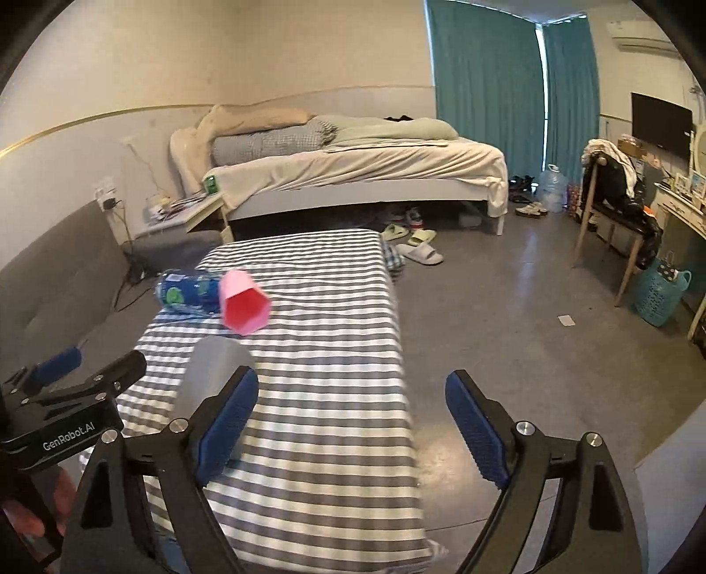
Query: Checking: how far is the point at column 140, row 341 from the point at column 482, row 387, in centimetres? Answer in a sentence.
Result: The vector from the point at column 140, row 341 to the point at column 482, row 387 has a length of 91.5 cm.
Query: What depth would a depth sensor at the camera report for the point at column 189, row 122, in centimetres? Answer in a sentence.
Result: The point at column 189, row 122 lies at roughly 146.5 cm from the camera.
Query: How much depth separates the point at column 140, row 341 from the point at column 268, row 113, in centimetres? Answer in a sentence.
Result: Subtracting the depth of the point at column 140, row 341 from that of the point at column 268, row 113 gives 121.6 cm.
